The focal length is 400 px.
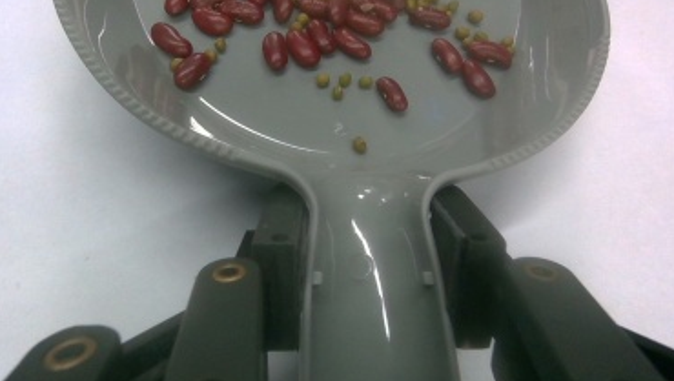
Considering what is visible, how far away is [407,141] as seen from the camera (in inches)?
4.79

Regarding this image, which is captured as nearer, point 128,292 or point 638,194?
point 128,292

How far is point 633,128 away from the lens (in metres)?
0.157

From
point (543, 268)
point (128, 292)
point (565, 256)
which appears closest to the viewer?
point (543, 268)

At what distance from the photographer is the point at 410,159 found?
0.386ft

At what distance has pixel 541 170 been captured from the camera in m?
0.142

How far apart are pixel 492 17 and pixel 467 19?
0.011m

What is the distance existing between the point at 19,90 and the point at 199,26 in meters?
0.066

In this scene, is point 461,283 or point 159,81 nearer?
point 461,283

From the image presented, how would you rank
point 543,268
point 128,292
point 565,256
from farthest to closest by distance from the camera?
point 565,256 > point 128,292 > point 543,268

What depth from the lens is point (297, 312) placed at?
0.075 metres

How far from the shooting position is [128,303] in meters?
0.105

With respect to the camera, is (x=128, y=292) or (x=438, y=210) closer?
(x=438, y=210)

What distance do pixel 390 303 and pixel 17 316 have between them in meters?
0.096

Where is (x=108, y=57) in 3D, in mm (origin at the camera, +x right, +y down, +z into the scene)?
(-62, -36, 103)

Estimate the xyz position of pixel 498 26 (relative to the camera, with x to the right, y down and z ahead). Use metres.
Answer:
(0.065, -0.066, 0.160)

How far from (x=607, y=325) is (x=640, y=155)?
0.413 ft

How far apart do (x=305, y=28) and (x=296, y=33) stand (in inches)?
0.42

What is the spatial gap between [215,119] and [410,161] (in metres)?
0.059

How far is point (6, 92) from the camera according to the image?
0.129m

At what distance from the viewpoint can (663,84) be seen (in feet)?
0.561

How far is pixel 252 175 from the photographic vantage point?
0.111m

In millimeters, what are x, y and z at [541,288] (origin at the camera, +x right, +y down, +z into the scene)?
(33, 16, 65)
